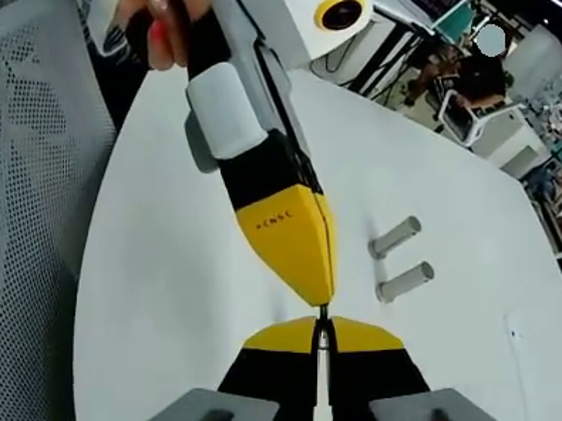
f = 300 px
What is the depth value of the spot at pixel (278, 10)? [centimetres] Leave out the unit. 11.5
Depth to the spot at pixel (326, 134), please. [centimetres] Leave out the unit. 41.8
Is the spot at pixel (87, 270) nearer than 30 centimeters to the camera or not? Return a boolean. true
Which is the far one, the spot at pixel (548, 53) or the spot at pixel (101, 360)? spot at pixel (548, 53)
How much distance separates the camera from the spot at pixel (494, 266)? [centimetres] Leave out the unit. 45.6
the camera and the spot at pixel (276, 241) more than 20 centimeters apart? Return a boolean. false
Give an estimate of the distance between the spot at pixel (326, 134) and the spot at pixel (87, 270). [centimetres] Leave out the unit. 34.7
